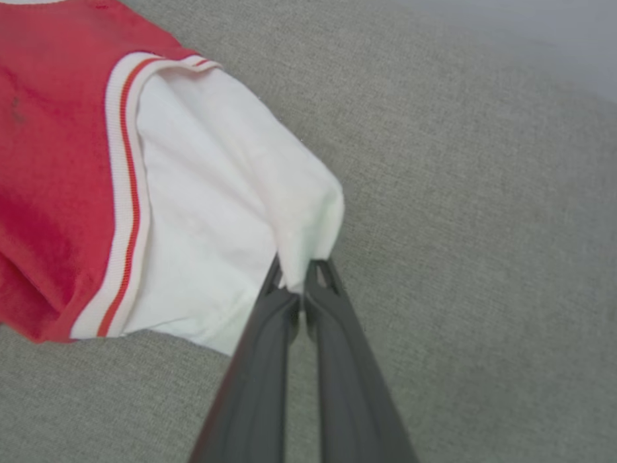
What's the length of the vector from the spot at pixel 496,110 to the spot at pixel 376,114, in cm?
Roughly 8.0 centimeters in a straight line.
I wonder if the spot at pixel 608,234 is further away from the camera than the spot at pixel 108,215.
yes
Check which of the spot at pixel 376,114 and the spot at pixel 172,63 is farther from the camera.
The spot at pixel 376,114 is further.
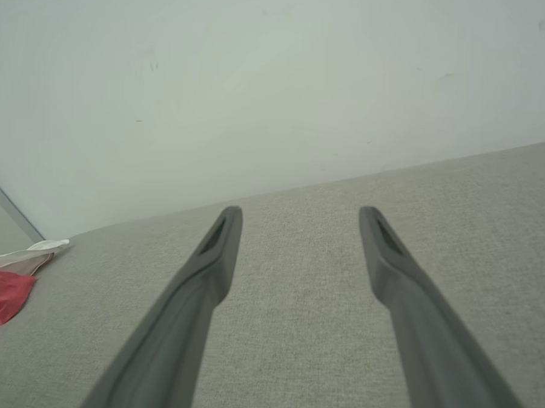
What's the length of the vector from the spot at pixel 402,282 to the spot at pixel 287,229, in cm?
Roughly 29.8 centimeters in a straight line.
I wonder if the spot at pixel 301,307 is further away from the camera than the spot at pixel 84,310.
no
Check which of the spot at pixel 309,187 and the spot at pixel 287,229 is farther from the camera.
The spot at pixel 309,187 is further.
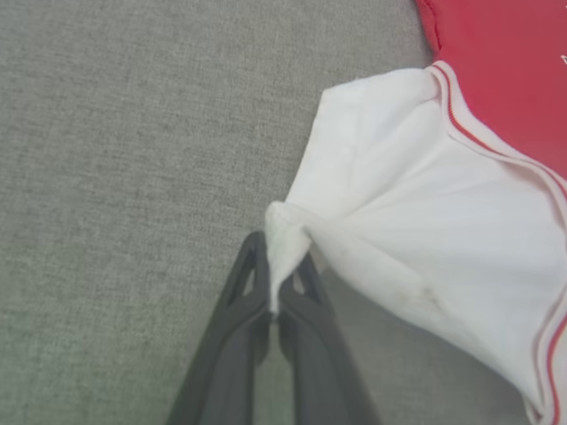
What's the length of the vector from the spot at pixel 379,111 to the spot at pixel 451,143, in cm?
Roughly 3.6 centimeters in a straight line.
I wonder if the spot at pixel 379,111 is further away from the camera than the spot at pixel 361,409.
yes
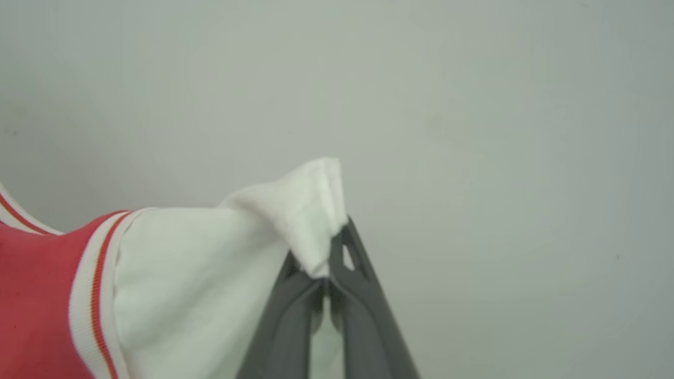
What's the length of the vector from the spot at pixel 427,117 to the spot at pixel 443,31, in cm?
Roughly 6.8 centimeters in a straight line.
